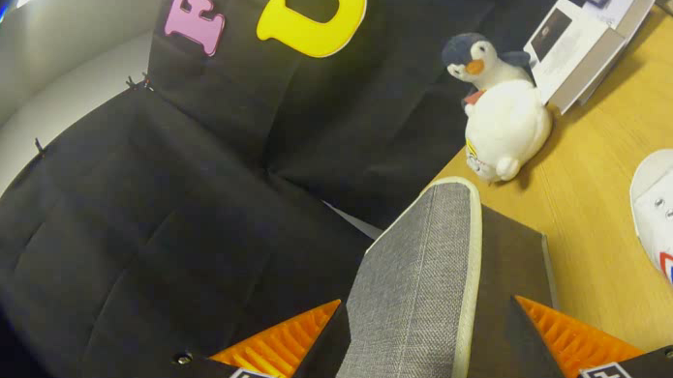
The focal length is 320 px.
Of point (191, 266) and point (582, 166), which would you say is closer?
point (582, 166)

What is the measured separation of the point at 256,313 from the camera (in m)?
0.824

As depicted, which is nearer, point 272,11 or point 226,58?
point 272,11

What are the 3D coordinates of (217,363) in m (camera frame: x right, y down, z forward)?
(-0.045, 0.065, 0.085)

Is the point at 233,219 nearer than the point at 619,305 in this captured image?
No

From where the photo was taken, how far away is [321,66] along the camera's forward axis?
0.872m

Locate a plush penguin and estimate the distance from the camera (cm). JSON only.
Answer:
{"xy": [500, 110], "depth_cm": 43.3}

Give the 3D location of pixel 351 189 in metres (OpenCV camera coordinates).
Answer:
(0.055, 0.004, 1.155)

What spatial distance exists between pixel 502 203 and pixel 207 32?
1.088 metres

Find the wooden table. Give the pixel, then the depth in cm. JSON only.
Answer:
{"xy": [669, 100], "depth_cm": 19.8}

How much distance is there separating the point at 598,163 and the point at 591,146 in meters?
0.040

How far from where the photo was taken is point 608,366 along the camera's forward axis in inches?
2.07

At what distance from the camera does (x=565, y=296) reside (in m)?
0.274

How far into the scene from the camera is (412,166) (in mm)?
999

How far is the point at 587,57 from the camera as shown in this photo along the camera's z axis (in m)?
0.288

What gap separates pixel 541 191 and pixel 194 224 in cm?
91.5

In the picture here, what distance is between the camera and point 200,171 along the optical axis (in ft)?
3.362

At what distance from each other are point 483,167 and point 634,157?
0.900ft

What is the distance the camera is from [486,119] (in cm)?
45.5

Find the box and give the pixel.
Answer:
(519, 275)
